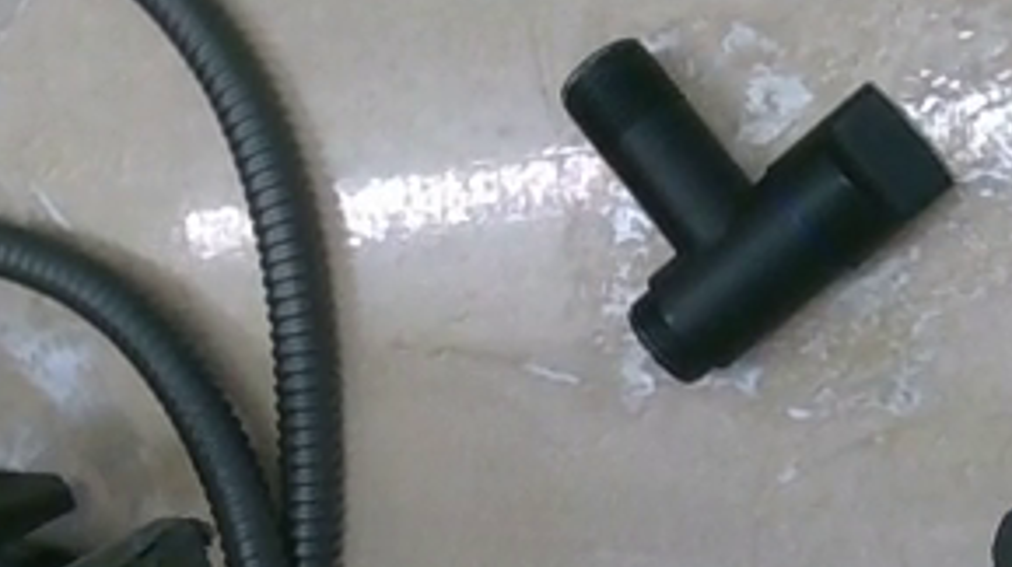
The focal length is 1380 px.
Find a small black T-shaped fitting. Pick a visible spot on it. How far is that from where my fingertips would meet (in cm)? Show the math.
Where the fingertips would meet: pixel (596, 548), depth ≈ 14.9 cm
Small black T-shaped fitting: pixel (751, 222), depth ≈ 25.3 cm
Forward = object depth - fingertip depth = 25.3 - 14.9 = 10.4 cm
Right of the fingertips ≈ 2.7 cm
Down from the fingertips ≈ -4.7 cm
Straight-line distance = √(forward² + right² + down²) = √(10.4² + 2.7² + (-4.7)²) = 11.7 cm
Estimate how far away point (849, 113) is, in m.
0.246
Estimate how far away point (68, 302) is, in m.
0.316
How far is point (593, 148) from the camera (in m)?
0.272
